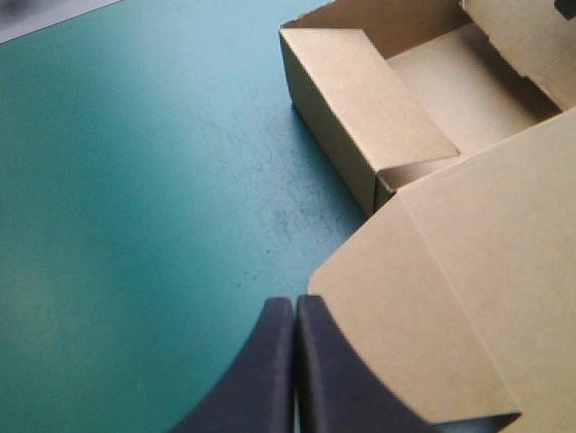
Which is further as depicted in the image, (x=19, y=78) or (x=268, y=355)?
(x=19, y=78)

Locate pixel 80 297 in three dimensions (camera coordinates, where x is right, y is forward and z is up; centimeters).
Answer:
(-19.4, 48.4, -7.6)

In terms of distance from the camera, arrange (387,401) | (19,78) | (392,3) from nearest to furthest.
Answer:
1. (387,401)
2. (392,3)
3. (19,78)

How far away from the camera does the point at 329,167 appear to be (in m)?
0.518

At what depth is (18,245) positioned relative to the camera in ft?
1.693

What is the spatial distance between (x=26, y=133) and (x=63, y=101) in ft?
0.181

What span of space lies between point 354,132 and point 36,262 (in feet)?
1.098

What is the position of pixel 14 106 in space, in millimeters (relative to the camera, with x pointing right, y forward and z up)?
(-320, 601, 129)

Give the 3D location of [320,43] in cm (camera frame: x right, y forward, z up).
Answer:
(3.1, 47.3, 16.2)

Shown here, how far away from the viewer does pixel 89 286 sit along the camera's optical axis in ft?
1.601

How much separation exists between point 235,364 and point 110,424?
0.395m

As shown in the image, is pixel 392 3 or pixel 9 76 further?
pixel 9 76

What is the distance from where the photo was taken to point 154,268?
1.604ft

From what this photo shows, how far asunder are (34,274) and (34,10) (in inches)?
72.24

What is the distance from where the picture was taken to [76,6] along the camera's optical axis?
1941 millimetres

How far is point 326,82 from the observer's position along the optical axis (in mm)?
437

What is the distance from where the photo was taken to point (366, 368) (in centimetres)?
8.4

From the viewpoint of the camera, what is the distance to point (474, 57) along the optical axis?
1.829 ft

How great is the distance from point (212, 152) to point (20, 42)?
1.046 feet

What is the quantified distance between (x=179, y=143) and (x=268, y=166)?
10.4 centimetres

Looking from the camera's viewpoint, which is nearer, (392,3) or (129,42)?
(392,3)

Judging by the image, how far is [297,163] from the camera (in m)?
0.524

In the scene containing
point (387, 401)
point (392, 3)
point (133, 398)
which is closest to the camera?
point (387, 401)
